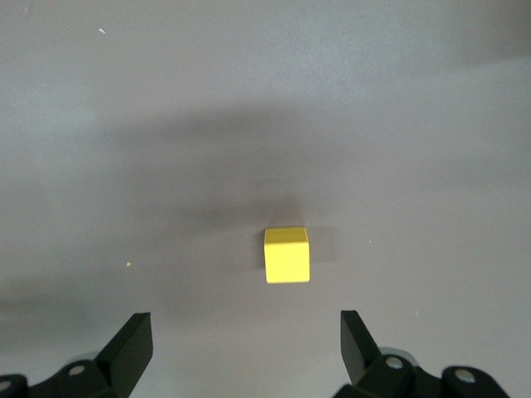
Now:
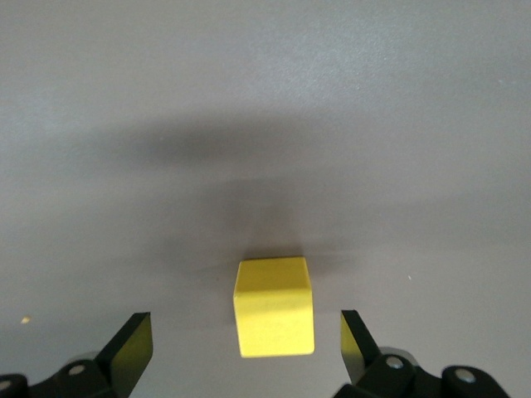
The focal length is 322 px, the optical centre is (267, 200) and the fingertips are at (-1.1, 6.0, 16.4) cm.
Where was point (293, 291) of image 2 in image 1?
[298, 243]
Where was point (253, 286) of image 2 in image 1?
[275, 241]
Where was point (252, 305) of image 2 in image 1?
[275, 250]
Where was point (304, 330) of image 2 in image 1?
[304, 266]
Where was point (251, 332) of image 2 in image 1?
[273, 266]
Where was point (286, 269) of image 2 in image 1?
[294, 232]
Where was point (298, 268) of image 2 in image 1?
[301, 232]
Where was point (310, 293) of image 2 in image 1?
[308, 244]
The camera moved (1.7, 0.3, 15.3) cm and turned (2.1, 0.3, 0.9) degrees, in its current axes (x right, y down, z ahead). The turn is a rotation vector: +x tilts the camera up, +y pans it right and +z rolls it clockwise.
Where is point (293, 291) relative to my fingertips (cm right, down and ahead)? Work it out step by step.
In image 1: (298, 243)
Lens distortion: small
With the camera's turn undone = (298, 243) rotated by (-2.1, -0.3, -0.9) degrees = (297, 255)
Parallax in y = 255 − 291 = -36 px
Pixels from centre = 255 − 200 = 55 px
Depth = (focal length × move down − pixels from centre × move ahead) / parallax = (322 × 0.3 − 55 × 15.3) / (-36) = (96.6 − 841.5) / (-36) = -744.9 / (-36) = 20.7 cm
Right of the camera = (x − centre x) × depth / focal length = (293 − 267) × 20.7 / 322 = 1.7 cm
Down from the camera = (y − centre y) × depth / focal length = (291 − 200) × 20.7 / 322 = 5.9 cm
Offset = (right, down, depth) − fingertips = (1.7, 5.9, 20.7) − (-1.1, 6.0, 16.4) = (2.8, -0.1, 4.3) cm
Would the fingertips close on that exact spot? no
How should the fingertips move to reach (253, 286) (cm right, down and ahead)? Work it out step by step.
In image 1: (275, 241)
Lens distortion: small
With the camera's turn undone = (275, 241) rotated by (-2.1, -0.3, -0.9) degrees = (274, 253)
Parallax in y = 253 − 286 = -33 px
Pixels from centre = 253 − 200 = 53 px
Depth = (focal length × move down − pixels from centre × move ahead) / parallax = (322 × 0.3 − 53 × 15.3) / (-33) = (96.6 − 810.9) / (-33) = -714.3 / (-33) = 21.6 cm
Right of the camera = (x − centre x) × depth / focal length = (253 − 267) × 21.6 / 322 = -0.9 cm
Down from the camera = (y − centre y) × depth / focal length = (286 − 200) × 21.6 / 322 = 5.8 cm
Offset = (right, down, depth) − fingertips = (-0.9, 5.8, 21.6) − (-1.1, 6.0, 16.4) = (0.2, -0.2, 5.2) cm
Would the fingertips close on that exact spot? no
